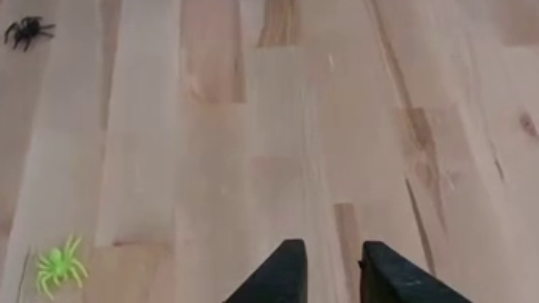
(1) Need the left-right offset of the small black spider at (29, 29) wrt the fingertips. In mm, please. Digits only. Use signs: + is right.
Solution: -199
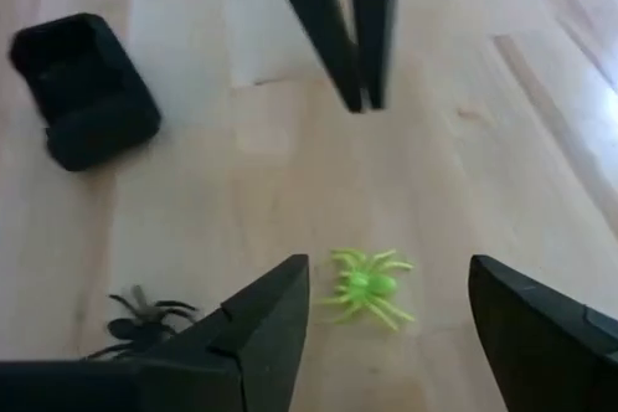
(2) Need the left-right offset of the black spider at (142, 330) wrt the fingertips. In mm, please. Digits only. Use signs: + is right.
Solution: -78
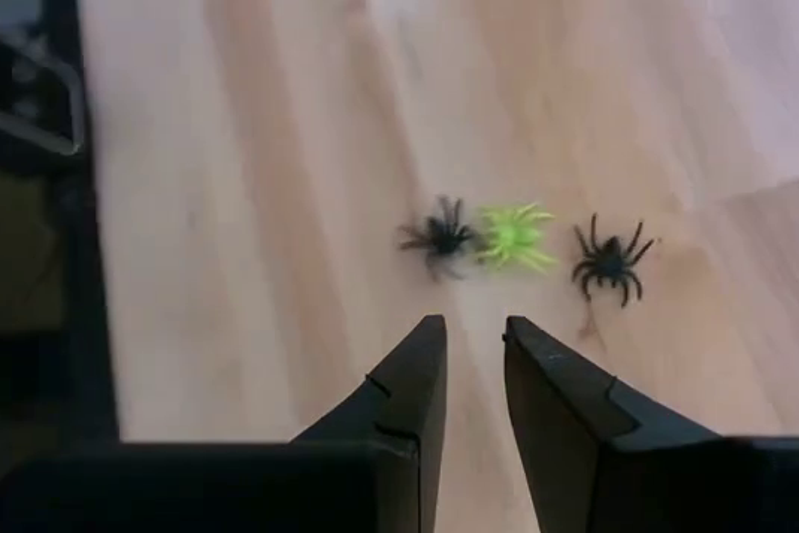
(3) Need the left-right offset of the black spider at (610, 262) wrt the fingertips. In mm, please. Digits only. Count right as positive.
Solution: +51
